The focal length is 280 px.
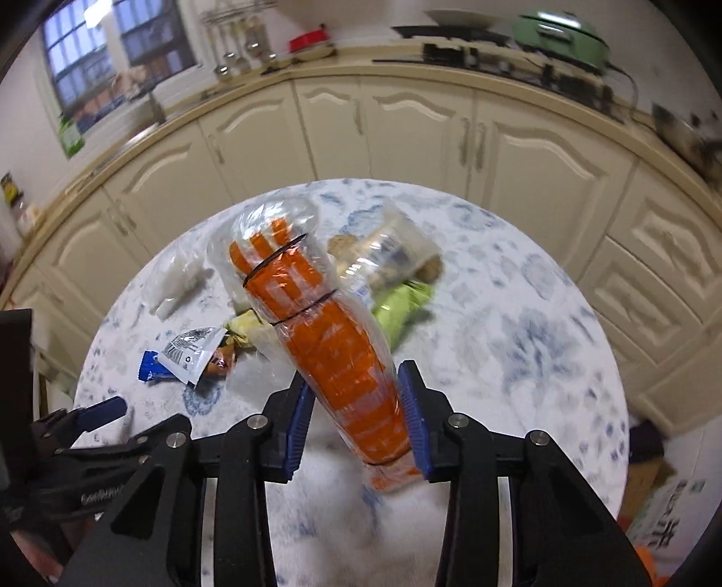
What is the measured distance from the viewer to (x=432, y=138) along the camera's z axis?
2.181 feet

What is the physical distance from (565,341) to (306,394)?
0.189 metres

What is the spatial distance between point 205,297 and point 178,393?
9.8cm

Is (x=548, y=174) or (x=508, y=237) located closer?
(x=508, y=237)

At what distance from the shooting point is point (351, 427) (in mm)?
105

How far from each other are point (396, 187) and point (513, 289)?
0.577 feet

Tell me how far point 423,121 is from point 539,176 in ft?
1.144

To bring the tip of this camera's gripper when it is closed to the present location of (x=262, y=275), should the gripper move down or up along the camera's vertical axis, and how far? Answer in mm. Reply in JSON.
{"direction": "up", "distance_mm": 44}

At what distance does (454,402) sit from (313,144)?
4.049 ft

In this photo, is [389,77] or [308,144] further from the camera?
[308,144]

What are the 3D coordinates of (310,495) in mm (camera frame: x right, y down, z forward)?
(-26, 119, 136)

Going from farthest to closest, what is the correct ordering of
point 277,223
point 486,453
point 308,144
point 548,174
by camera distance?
1. point 308,144
2. point 548,174
3. point 277,223
4. point 486,453

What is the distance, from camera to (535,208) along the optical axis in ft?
1.853

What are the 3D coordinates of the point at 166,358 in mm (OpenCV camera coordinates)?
(-155, 51, 188)

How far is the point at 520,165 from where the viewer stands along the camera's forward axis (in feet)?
1.709

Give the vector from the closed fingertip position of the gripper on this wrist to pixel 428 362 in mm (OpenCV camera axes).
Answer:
(48, 7, 48)

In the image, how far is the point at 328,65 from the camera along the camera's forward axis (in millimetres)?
742

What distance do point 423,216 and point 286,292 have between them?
0.209 metres

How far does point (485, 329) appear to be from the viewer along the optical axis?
0.603 ft

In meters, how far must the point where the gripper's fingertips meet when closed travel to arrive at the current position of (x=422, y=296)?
0.079

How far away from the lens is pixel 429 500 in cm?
12.5

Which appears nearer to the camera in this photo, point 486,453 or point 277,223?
point 486,453

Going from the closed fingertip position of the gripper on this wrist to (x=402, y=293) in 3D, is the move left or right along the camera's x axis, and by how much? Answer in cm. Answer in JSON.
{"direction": "right", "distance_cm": 3.0}

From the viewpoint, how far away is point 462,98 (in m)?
0.507

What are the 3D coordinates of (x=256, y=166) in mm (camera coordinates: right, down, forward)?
(-417, -560, 1051)

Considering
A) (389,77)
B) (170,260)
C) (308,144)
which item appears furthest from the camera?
(308,144)

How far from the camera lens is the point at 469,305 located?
0.650 feet
